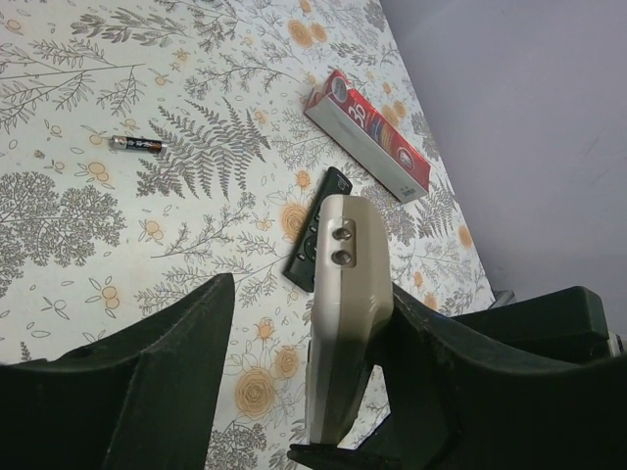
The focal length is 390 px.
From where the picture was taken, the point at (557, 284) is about 64 centimeters away.
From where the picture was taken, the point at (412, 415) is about 9 centimeters away.
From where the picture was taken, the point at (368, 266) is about 10 centimeters away.
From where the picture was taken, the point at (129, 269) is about 29 centimeters away.
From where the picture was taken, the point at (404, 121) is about 61 centimeters away.
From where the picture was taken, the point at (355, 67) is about 56 centimeters away.
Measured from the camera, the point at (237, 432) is 31 centimeters away.
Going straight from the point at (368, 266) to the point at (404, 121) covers 56 centimeters.
